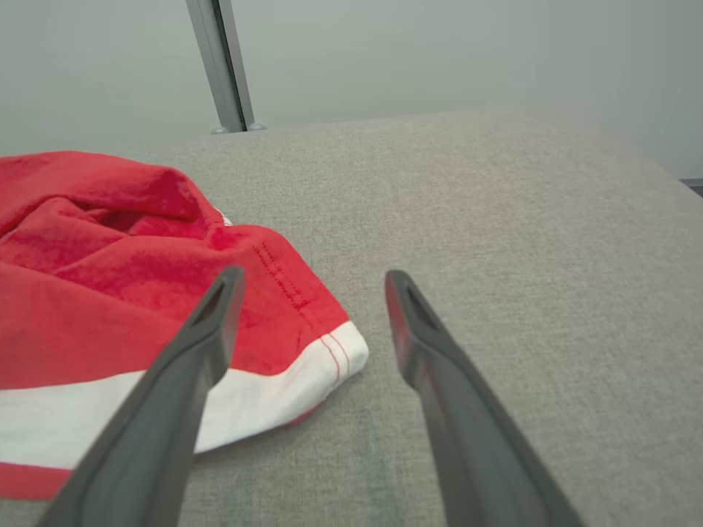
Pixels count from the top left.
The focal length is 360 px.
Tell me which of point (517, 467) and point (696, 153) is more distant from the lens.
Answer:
point (696, 153)
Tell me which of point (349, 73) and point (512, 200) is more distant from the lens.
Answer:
point (349, 73)
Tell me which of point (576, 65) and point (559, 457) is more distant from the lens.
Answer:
point (576, 65)
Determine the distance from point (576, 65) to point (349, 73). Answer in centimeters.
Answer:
38.0
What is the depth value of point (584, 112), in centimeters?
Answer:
67.6
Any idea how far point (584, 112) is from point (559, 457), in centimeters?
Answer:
71.8
